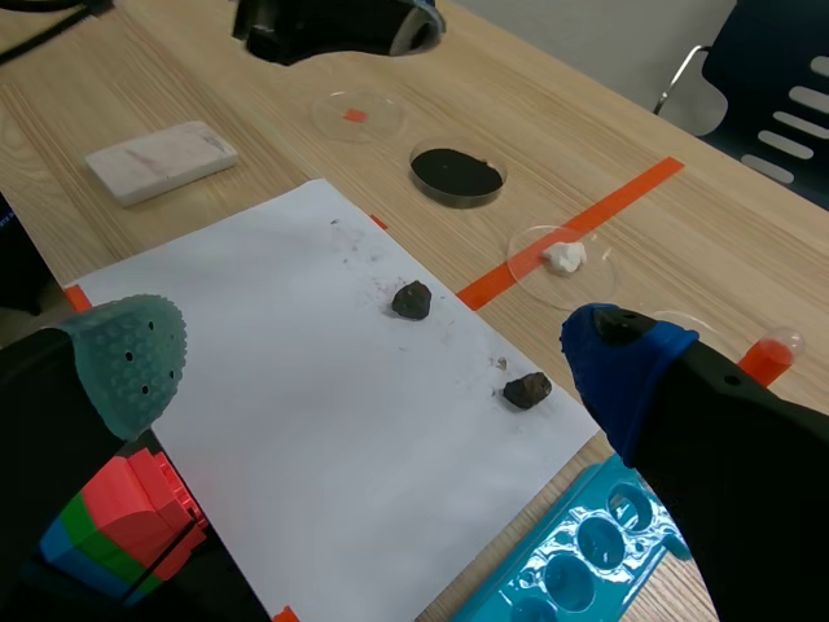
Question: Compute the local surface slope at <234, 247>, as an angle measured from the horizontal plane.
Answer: 1°.

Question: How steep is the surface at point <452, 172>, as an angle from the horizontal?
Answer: 2°.

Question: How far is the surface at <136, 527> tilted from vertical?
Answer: 26°.

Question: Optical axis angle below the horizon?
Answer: 52°.

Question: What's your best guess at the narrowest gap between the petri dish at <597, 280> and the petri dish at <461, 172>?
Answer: 3.8 centimeters.

